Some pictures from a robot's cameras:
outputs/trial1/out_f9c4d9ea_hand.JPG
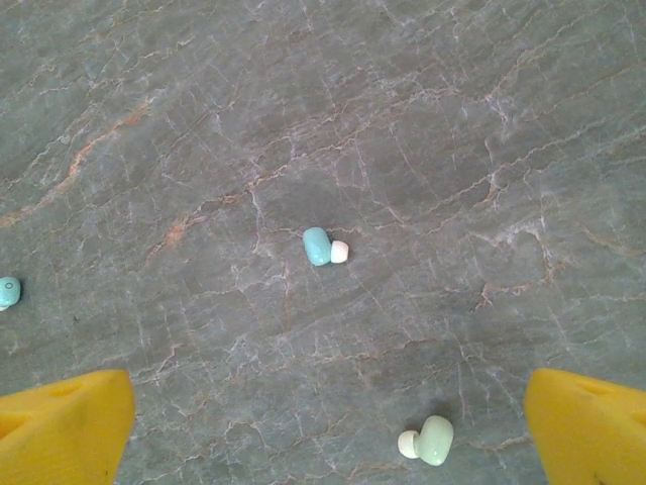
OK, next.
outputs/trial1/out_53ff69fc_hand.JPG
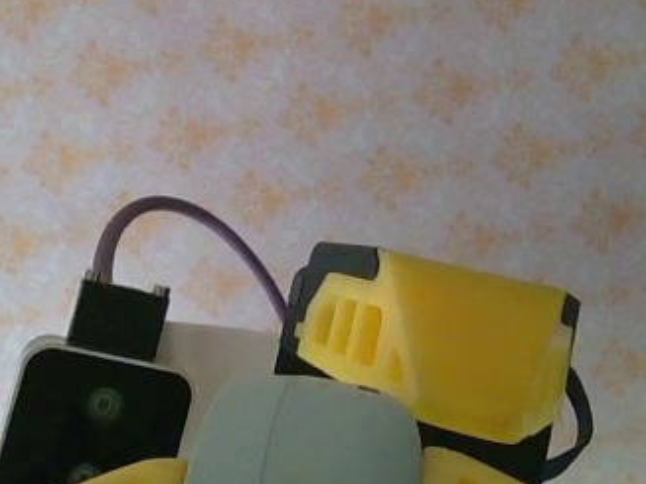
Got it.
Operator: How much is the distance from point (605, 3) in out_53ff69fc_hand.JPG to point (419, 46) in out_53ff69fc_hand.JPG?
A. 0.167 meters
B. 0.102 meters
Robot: A.
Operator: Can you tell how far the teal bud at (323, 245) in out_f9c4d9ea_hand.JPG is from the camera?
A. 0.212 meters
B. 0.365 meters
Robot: A.
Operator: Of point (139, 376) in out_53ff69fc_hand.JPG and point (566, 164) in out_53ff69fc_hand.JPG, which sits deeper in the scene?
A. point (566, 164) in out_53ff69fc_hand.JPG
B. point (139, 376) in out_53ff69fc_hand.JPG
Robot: A.
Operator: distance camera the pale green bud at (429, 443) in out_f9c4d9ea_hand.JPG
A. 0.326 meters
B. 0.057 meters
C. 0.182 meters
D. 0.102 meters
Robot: C.
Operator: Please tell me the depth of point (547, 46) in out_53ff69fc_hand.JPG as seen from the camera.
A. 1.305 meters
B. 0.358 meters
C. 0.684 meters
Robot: C.
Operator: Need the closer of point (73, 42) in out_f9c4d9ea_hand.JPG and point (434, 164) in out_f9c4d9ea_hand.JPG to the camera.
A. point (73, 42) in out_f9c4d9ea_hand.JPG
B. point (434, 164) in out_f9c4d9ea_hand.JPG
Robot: B.
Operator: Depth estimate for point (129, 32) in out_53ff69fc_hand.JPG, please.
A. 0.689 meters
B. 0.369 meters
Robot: A.
